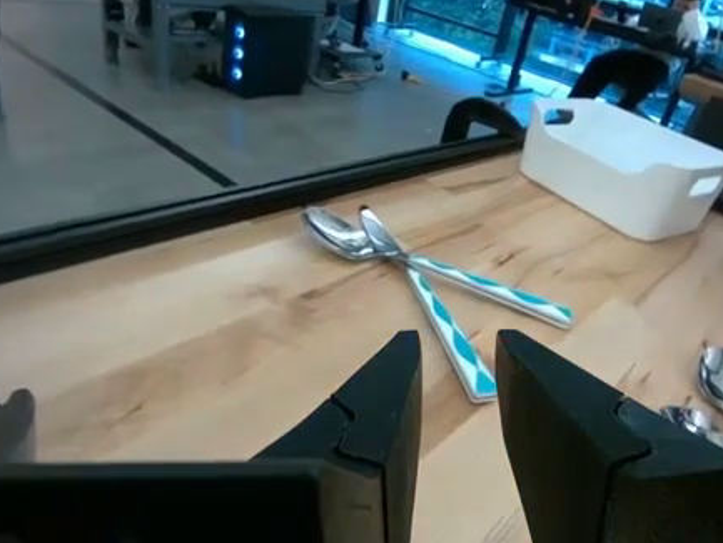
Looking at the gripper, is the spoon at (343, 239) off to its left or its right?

left

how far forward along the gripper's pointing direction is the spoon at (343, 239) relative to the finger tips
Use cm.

26.8 centimetres

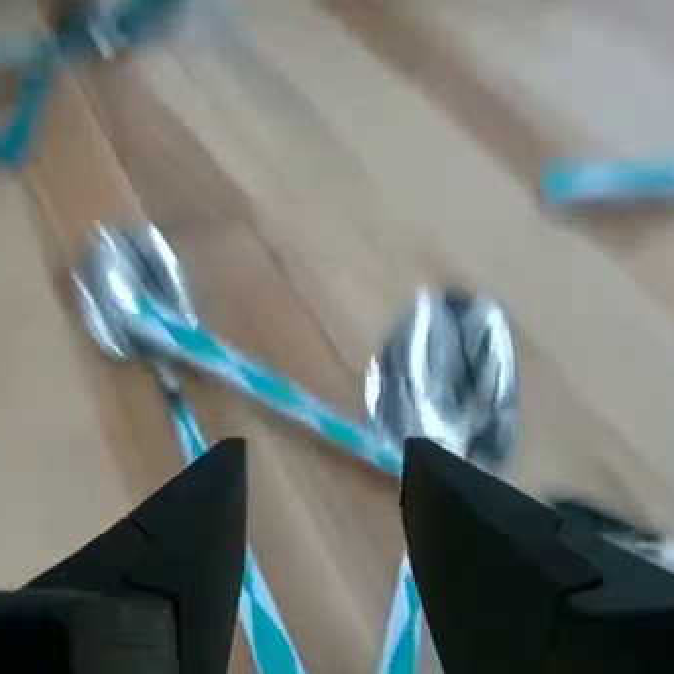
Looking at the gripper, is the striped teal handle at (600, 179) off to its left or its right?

right

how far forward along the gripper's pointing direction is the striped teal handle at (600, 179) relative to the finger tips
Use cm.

13.4 centimetres

